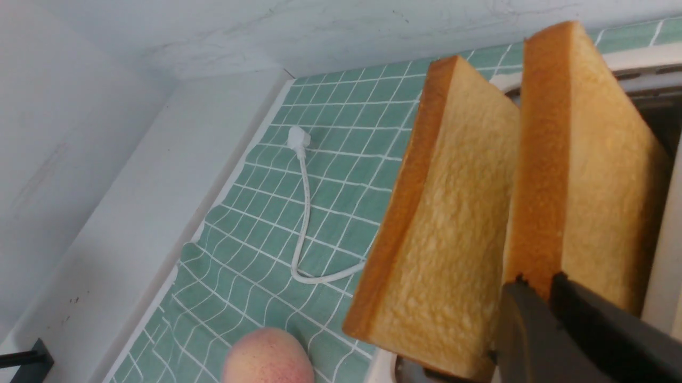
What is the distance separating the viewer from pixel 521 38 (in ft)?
1.760

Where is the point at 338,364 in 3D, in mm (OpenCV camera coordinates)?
(-12, 153, 451)

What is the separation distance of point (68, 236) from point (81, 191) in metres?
0.154

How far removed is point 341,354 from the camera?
0.456 metres

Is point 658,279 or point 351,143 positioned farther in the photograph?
point 351,143

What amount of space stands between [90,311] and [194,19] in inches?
25.46

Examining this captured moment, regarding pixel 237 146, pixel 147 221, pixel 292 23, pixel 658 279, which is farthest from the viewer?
pixel 147 221

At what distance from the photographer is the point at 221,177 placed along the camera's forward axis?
3.060 feet

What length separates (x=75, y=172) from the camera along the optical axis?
1.580 metres

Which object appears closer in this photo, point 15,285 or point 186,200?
point 186,200

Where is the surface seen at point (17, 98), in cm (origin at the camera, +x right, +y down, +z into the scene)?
(-101.0, -31.1, 146.6)

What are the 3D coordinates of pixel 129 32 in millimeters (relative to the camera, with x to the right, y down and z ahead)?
(-595, -451, 1303)

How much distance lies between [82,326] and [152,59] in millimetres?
791

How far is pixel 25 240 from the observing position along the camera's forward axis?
4.978ft

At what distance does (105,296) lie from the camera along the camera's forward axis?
39.05 inches

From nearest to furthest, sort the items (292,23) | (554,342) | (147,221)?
(554,342) < (292,23) < (147,221)

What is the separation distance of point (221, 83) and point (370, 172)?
790 mm

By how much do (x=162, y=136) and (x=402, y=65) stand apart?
0.914 m

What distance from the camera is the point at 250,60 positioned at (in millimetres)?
1054

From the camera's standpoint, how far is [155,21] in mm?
1134

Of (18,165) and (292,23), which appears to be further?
(18,165)

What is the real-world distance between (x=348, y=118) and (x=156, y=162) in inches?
29.63

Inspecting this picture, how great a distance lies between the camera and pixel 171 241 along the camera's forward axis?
90.2 cm
